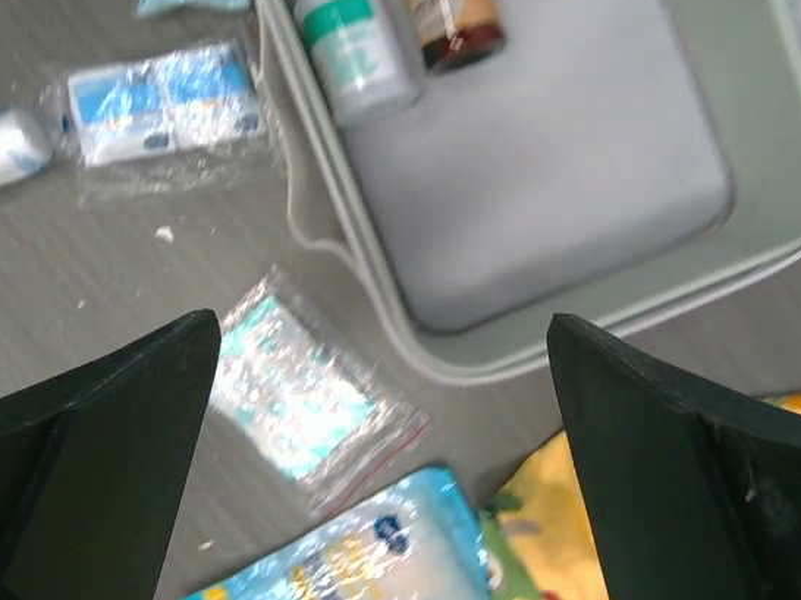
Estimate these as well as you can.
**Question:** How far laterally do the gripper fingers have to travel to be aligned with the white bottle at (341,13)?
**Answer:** left: 21 mm

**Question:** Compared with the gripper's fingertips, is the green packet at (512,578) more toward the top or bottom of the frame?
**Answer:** bottom

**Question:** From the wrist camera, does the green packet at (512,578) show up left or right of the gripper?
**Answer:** right

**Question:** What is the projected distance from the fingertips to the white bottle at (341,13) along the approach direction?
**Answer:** about 185 mm

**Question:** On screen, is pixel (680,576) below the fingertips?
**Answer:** yes

